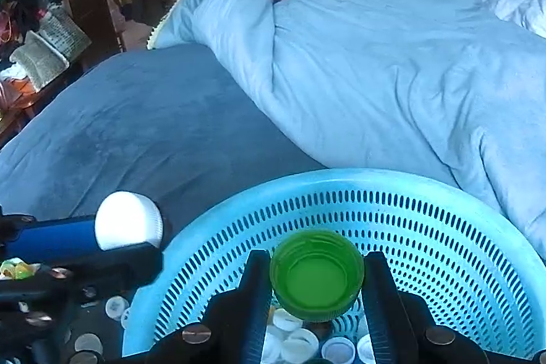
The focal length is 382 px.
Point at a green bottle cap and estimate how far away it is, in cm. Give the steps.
Location: (317, 276)
Endpoints: (317, 228), (317, 322)
Span in the image = 322 - 228 = 94 px
Real span ~ 3.2 cm
Distance = focal length * real span / span in the image = 382 * 3.2 / 94 = 13.0 cm
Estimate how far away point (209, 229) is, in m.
0.377
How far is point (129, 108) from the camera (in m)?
0.913
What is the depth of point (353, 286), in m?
0.117
